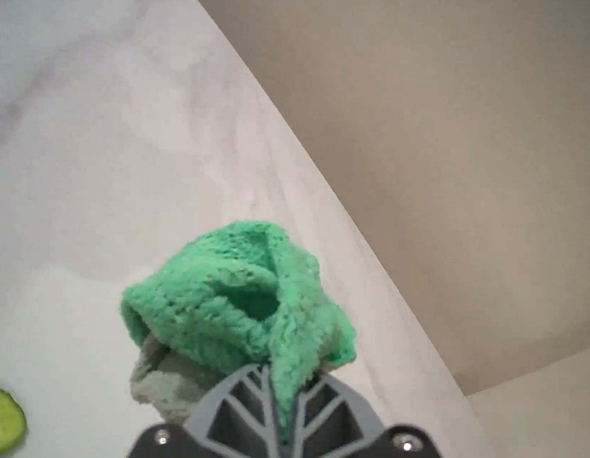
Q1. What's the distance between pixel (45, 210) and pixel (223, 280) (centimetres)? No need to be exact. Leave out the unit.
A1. 16

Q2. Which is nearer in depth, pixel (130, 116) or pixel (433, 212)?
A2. pixel (130, 116)

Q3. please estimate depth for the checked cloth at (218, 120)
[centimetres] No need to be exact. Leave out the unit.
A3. not in the image

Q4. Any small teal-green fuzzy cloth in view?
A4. yes

